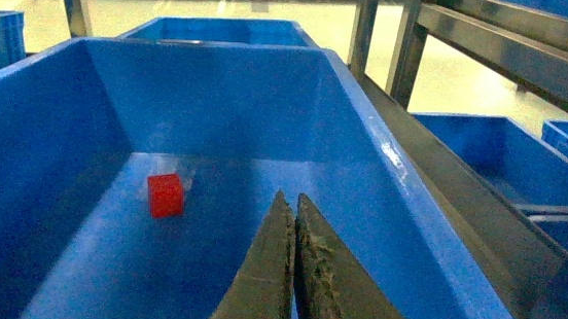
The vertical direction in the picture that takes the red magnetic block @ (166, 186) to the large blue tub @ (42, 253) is down.
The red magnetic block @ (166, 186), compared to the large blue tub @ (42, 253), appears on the right side in the image.
